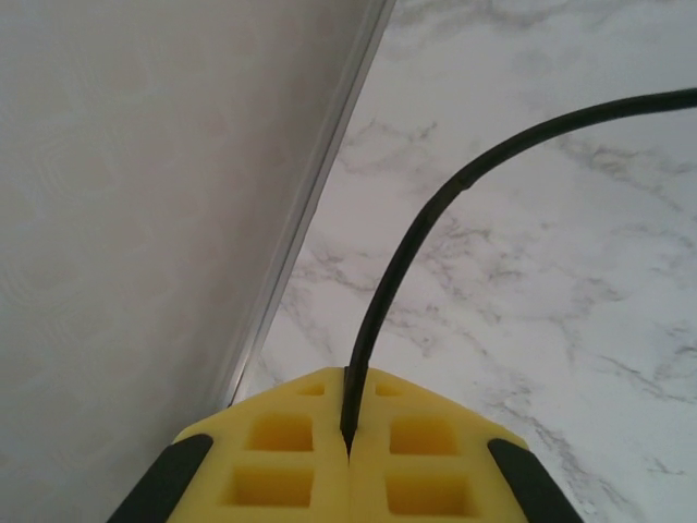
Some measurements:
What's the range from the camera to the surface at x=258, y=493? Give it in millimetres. I'd estimate 61 millimetres.
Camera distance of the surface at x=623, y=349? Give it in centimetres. I'd estimate 23.1 centimetres.
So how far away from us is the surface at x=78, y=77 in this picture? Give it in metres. Estimated at 0.246 metres.
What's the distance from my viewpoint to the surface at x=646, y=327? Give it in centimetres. Looks like 22.8 centimetres.
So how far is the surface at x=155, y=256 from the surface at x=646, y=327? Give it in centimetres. roughly 32.4 centimetres
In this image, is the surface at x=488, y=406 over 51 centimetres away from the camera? no
